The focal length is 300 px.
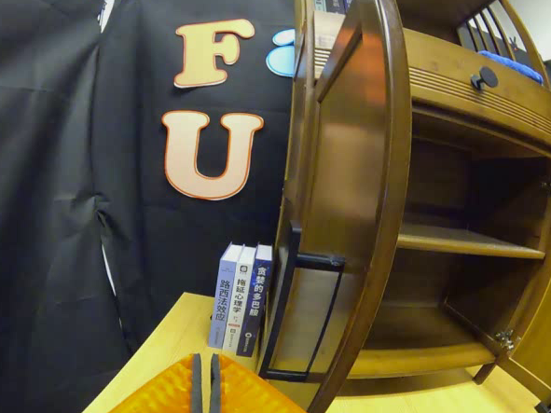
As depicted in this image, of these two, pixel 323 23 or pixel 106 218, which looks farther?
pixel 106 218

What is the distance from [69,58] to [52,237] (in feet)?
2.228

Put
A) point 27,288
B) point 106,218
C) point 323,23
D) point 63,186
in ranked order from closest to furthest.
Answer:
point 323,23, point 27,288, point 63,186, point 106,218

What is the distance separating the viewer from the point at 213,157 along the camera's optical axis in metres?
0.948

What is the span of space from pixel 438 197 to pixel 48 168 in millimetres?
1116

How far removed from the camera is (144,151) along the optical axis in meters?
0.934

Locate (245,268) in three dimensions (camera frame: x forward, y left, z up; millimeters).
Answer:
(622, 61, -151)

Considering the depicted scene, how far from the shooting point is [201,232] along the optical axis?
38.89 inches

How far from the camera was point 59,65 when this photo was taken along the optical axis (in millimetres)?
651

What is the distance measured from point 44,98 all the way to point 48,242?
500 millimetres

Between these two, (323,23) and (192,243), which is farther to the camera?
(192,243)

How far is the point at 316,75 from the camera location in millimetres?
389

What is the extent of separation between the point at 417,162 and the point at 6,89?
110.1 centimetres

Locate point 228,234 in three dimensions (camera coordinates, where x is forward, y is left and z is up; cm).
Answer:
(99.0, 15.5, -10.7)

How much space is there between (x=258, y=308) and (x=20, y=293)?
26.04 inches

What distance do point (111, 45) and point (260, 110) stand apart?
64.5 centimetres

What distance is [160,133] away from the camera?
0.928 meters

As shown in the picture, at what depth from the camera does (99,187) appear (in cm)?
86.7

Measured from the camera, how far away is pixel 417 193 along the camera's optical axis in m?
0.743

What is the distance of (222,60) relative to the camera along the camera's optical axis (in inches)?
35.76

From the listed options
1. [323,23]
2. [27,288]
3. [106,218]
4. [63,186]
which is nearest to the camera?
[323,23]

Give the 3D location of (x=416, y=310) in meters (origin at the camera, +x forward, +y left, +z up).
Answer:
(0.767, -0.433, -0.337)

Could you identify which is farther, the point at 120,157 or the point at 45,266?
the point at 120,157
